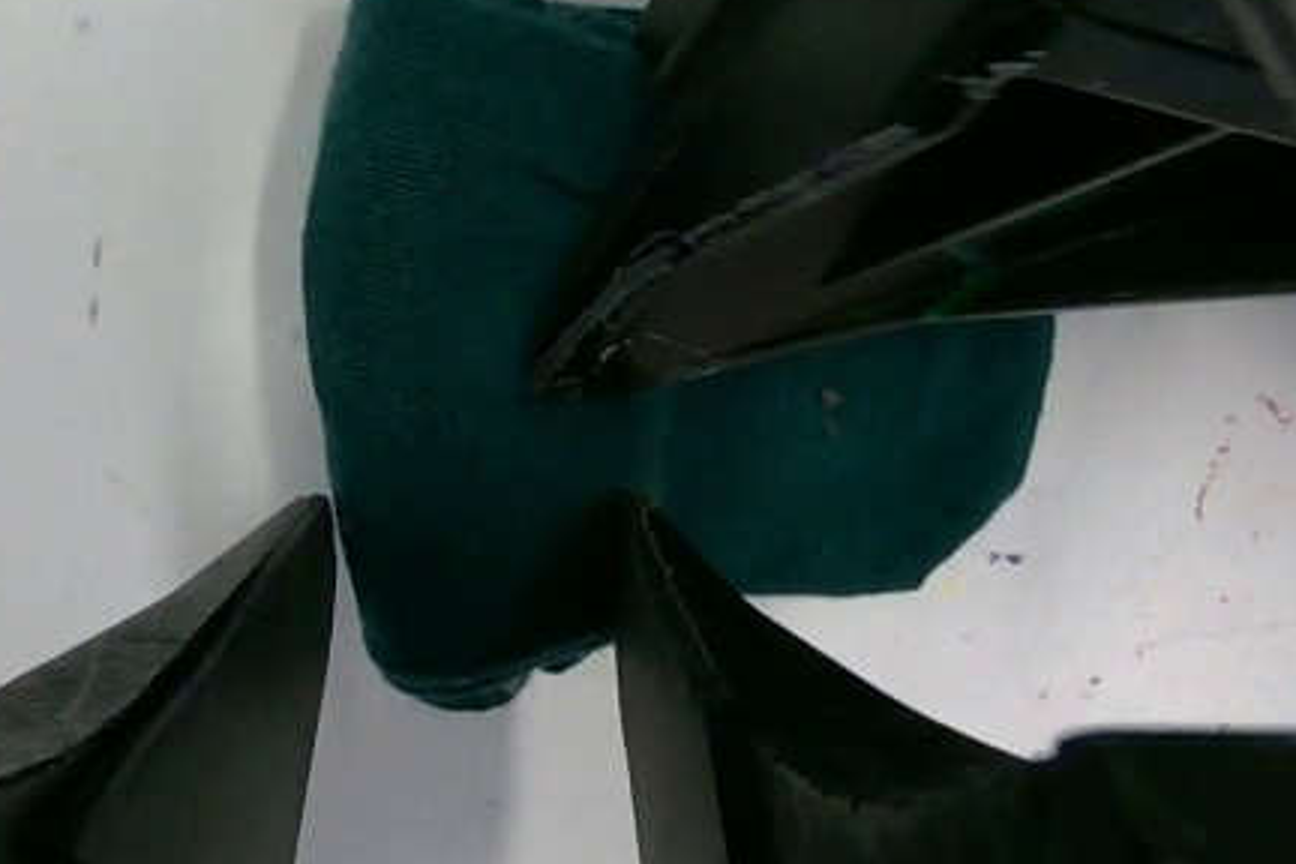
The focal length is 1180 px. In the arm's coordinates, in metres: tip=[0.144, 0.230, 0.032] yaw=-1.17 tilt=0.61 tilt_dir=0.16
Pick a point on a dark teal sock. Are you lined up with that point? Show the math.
Dark teal sock: at (835, 469)
Where the gripper would land, going straight down: (468, 527)
Error right in the image ≈ 0.056 m
Error up in the image ≈ -0.002 m
Image right, in the arm's axes = (cos(yaw), sin(yaw)) = (cos(-1.17), sin(-1.17)) = (0.390, -0.921)
Image up, in the arm's axes = (-sin(yaw), cos(yaw)) = (0.921, 0.390)
Move = error right × image right + error up × image up = 0.056 × (0.390, -0.921) + (-0.002) × (0.921, 0.390) = (0.020, -0.052) m
Goal = tip + move = (0.144, 0.230) + (0.020, -0.052) = (0.164, 0.178) m
Length of the move = √(0.020² + (-0.052)²) = 0.056 m
Lined up (within 0.02 m)? 0.056 ≥ 0.02, so no
